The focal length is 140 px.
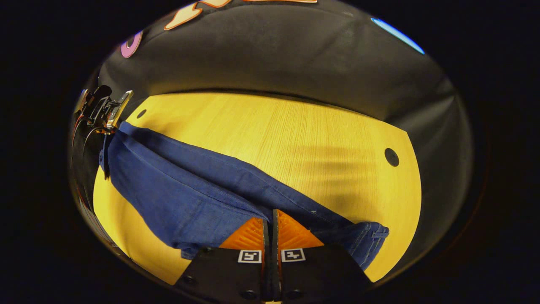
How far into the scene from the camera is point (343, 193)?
19.5cm

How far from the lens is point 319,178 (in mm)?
212

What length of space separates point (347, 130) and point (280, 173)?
0.196 m

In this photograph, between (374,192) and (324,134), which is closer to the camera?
(374,192)

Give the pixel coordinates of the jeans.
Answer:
[177,185]

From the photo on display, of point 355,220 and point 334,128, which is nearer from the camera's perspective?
point 355,220

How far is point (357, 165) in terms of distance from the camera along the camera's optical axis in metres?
0.222

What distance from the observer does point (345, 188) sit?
20.0 cm

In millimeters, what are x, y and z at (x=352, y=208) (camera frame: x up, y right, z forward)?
(-101, 136, 180)

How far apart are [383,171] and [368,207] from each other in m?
0.098

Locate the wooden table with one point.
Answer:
(295,135)

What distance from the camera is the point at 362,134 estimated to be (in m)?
0.265

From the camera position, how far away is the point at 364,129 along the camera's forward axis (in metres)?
0.273

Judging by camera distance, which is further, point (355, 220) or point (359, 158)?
point (359, 158)

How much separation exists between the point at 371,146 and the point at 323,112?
5.84 inches

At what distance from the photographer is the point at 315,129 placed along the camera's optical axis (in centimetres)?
27.2

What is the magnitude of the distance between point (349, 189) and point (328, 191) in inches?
1.72

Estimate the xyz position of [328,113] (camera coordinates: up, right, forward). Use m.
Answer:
(0.118, 0.144, 0.301)

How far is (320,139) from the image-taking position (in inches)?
10.09

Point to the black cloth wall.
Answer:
(274, 55)
